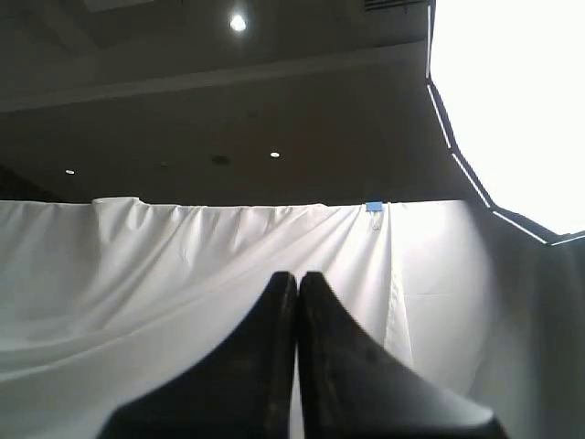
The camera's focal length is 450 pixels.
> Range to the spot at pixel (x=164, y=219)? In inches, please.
The depth is 58.8 inches.
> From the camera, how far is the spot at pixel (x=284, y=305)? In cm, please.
Close to 9.5 centimetres.
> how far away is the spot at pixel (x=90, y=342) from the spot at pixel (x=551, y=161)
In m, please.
1.314 metres or so.
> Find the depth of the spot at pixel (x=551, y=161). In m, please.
About 1.010 metres.
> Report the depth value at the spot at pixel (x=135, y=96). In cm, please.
About 373.9 centimetres from the camera.
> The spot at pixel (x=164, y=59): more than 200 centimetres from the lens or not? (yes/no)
Yes
